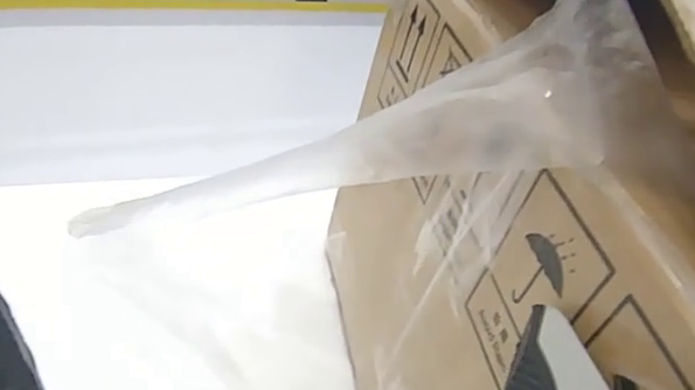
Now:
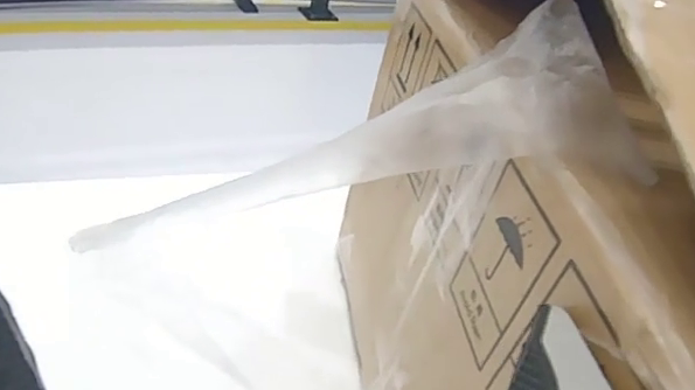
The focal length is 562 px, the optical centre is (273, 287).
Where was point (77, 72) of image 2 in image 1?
[57, 52]
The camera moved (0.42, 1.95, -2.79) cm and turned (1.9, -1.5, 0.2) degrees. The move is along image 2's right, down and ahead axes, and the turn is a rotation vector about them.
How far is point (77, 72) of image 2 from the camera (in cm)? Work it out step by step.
Match in image 1: (57, 52)
Lens distortion: small
With the camera's turn undone = (57, 52) rotated by (-1.9, 1.5, -0.2) degrees = (76, 76)
Shift in y = 76 - 72 = 4 px, too small to triangulate
Depth by eye ≈ 175.6 cm
